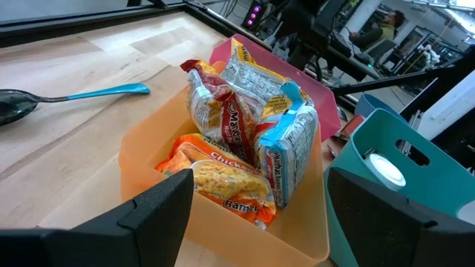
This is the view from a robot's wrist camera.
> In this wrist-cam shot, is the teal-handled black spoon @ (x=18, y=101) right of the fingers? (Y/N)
N.
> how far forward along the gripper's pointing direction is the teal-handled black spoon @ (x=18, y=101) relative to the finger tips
12.3 centimetres.
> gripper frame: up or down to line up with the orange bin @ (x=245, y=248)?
Down.
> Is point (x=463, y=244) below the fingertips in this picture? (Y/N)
Y.
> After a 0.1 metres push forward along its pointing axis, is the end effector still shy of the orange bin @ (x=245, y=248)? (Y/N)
N.
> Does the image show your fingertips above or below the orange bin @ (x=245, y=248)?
Above.
